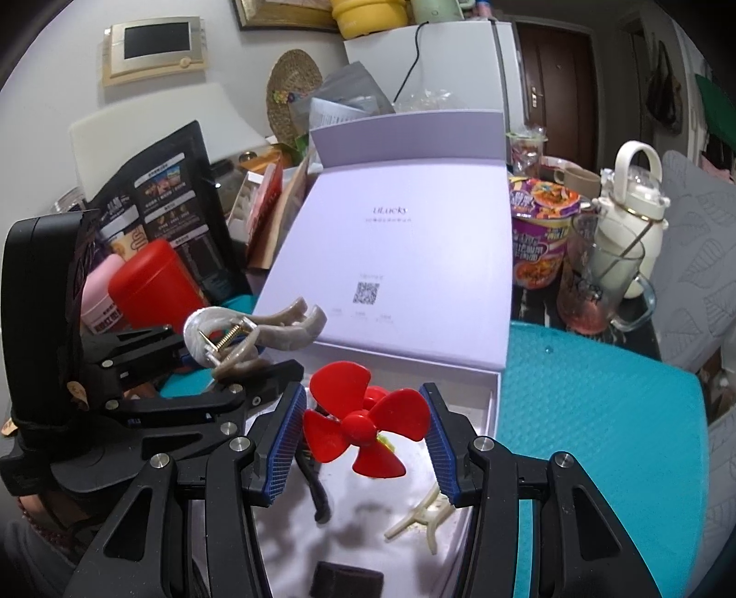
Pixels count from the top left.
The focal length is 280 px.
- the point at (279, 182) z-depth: 0.339m
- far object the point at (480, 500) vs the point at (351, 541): the point at (351, 541)
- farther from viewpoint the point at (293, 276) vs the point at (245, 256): the point at (245, 256)
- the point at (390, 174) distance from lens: 0.279m
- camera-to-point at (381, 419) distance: 0.096m
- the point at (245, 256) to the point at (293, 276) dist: 0.132m
